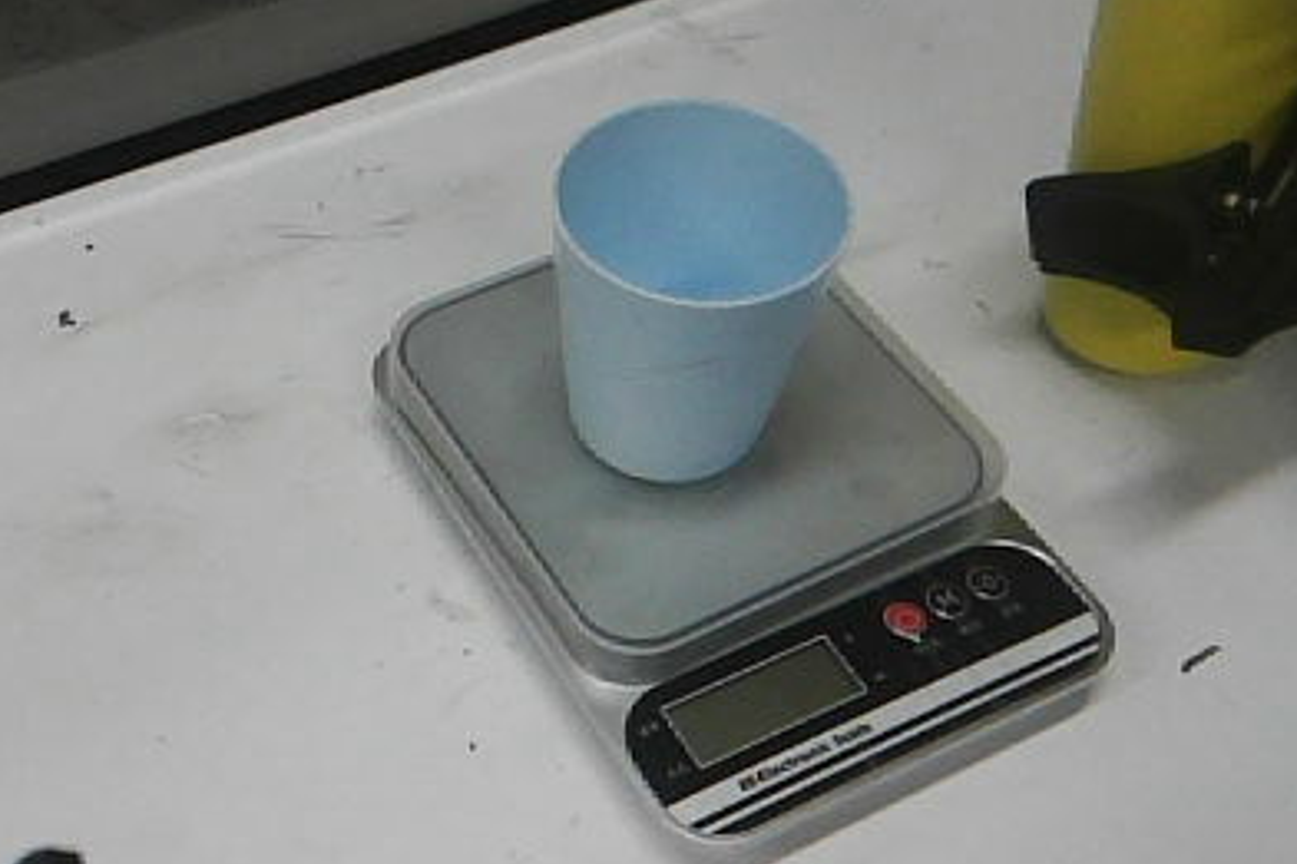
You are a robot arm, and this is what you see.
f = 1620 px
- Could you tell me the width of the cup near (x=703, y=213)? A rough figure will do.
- Best guess: 3 inches.
